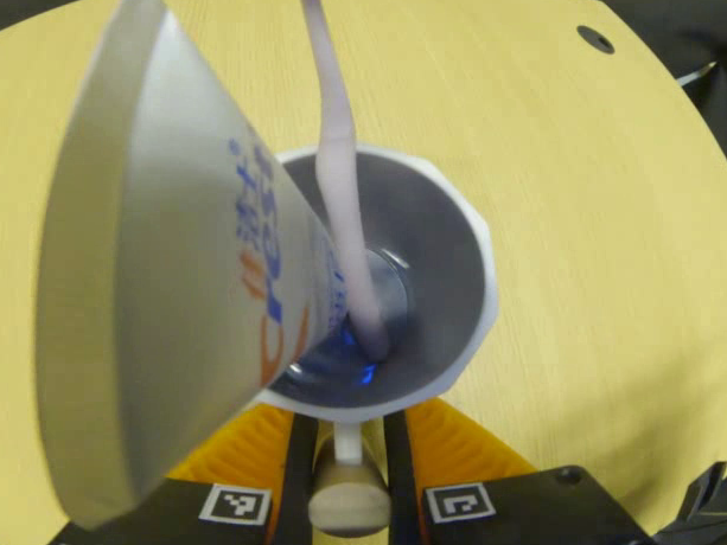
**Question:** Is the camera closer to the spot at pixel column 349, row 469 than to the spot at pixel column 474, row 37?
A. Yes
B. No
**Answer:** A. Yes

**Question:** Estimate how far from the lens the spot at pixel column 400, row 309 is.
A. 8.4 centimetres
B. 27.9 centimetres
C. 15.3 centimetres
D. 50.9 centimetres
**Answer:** C. 15.3 centimetres

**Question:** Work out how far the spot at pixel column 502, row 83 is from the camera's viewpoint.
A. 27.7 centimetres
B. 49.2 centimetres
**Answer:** A. 27.7 centimetres

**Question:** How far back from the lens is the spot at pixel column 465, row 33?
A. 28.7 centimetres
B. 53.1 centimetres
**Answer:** A. 28.7 centimetres

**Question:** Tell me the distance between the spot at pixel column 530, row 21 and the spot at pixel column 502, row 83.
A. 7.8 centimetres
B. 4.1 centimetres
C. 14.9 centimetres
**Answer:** C. 14.9 centimetres

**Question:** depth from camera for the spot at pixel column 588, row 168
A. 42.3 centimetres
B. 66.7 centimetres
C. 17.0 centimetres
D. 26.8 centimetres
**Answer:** D. 26.8 centimetres

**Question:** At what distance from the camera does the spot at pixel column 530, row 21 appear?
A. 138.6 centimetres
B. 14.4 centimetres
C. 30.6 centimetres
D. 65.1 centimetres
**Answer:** C. 30.6 centimetres

